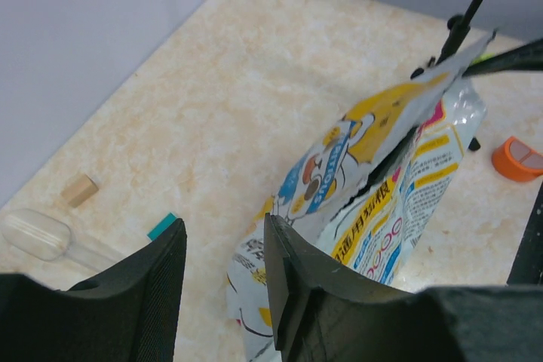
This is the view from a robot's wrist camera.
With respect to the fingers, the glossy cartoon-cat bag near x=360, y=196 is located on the right.
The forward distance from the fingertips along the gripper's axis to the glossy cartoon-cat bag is 0.05 m.
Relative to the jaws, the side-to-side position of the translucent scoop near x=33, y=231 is 0.28 m left.
